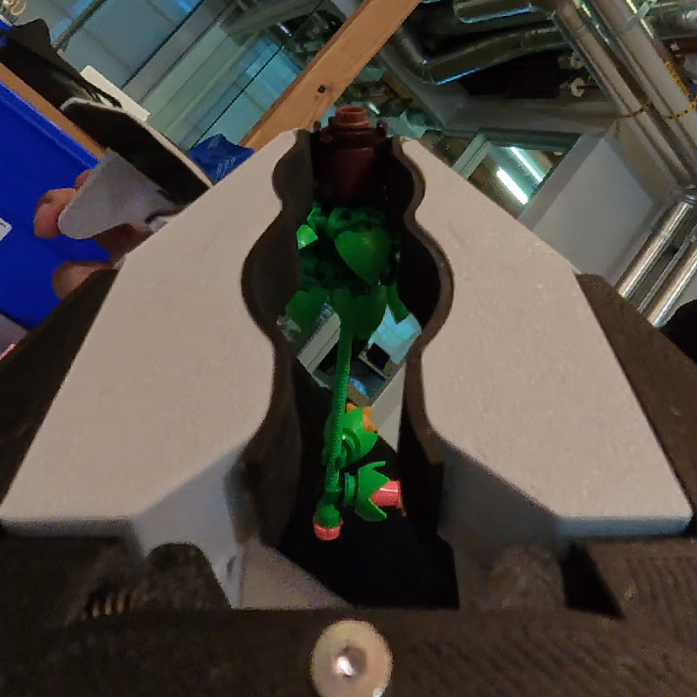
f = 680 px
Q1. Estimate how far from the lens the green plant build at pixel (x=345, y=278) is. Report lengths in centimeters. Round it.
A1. 14

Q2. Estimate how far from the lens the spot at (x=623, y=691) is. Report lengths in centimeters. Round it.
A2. 5

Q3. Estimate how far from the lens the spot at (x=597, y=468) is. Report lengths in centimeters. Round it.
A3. 7

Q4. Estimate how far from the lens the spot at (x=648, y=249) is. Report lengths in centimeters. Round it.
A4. 329

